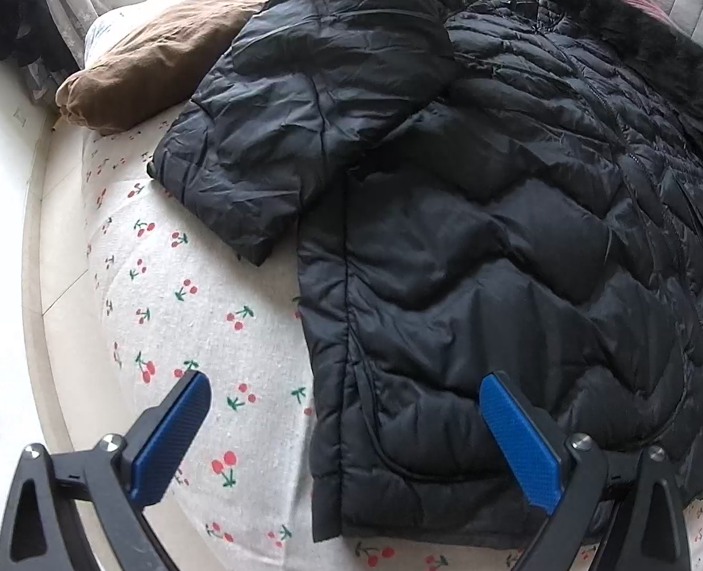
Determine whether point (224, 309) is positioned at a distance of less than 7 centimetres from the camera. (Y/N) N.
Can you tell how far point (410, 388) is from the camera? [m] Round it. The camera is 0.12 metres from point (410, 388).
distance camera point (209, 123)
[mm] Its depth is about 164 millimetres.
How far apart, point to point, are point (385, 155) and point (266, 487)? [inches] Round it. Straight line: 7 inches.
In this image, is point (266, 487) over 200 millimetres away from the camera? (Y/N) N.
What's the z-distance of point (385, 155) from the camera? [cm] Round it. It's roughly 16 centimetres from the lens.
